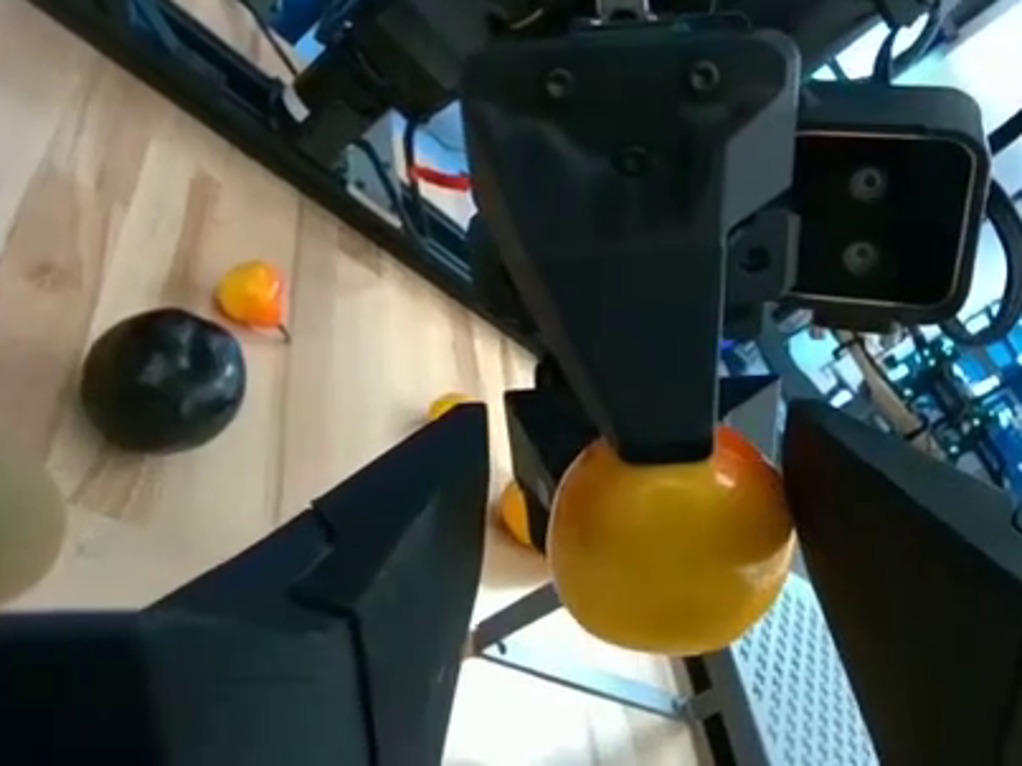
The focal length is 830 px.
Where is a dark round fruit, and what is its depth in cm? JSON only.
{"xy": [166, 376], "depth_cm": 31.1}
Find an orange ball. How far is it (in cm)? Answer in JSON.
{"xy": [668, 533], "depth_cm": 10.0}
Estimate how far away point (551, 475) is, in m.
0.154
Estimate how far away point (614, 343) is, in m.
0.109
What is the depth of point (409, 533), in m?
0.071
